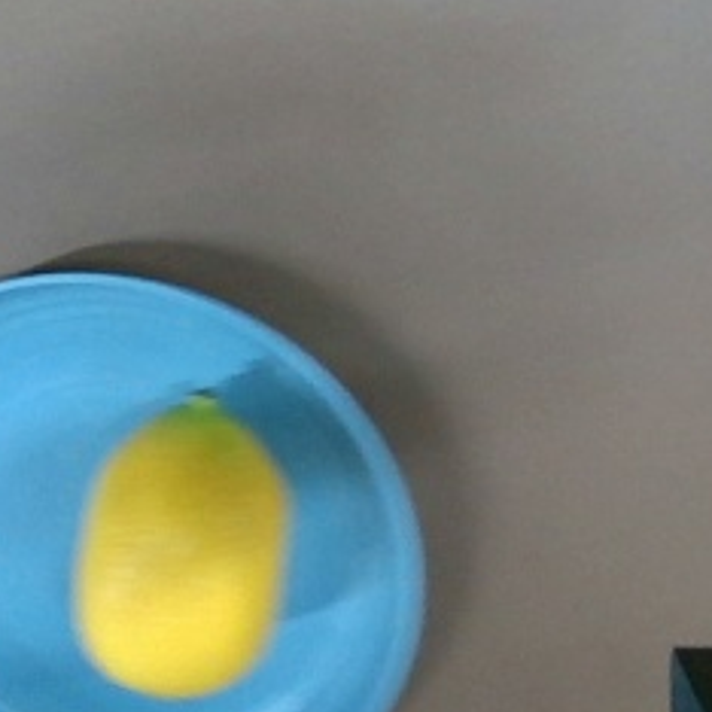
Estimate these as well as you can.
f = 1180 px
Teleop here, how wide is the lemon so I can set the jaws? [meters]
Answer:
The breadth of the lemon is about 0.059 metres.
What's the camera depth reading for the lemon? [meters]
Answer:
The lemon lies at roughly 0.328 metres from the camera.
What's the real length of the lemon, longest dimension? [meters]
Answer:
Physically, the lemon is about 0.086 metres in length.
